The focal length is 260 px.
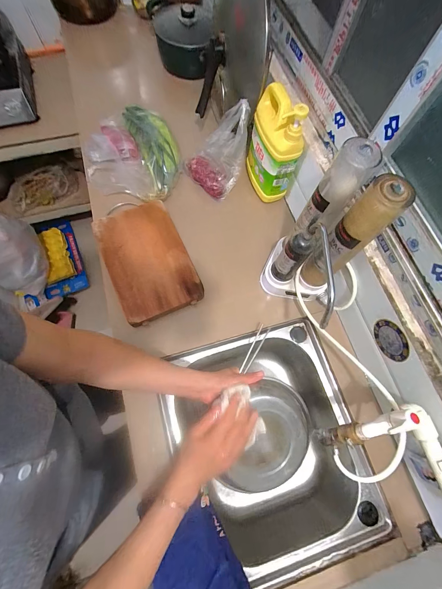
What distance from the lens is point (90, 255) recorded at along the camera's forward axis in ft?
5.216

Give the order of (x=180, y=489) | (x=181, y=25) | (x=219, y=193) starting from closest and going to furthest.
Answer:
1. (x=180, y=489)
2. (x=219, y=193)
3. (x=181, y=25)

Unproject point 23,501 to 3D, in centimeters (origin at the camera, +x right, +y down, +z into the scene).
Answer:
(-16.2, 17.0, 21.5)

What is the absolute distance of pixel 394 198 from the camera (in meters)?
0.329

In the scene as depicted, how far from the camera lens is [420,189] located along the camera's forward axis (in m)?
0.407

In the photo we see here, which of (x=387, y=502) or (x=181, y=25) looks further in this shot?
(x=181, y=25)

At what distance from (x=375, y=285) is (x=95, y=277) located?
4.797 ft

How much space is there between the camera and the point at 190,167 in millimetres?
689

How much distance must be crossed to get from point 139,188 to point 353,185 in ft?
1.607

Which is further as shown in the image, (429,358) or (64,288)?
(64,288)

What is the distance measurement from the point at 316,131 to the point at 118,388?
627 millimetres

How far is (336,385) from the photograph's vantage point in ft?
1.889

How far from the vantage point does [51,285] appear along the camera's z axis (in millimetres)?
1370

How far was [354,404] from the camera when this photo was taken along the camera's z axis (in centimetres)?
54.8

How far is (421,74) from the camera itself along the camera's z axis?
1.084ft

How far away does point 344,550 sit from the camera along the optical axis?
1.558 ft

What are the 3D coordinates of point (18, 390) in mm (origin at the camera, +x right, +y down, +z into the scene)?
(-181, 86, 233)

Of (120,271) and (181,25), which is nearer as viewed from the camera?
(120,271)

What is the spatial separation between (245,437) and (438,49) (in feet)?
1.896

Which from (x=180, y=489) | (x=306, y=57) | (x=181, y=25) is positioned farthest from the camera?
(x=181, y=25)

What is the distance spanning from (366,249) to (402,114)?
0.661 feet

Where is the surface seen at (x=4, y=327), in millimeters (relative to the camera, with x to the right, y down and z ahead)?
(-209, 32, 253)

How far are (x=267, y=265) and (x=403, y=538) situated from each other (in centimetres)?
57.1
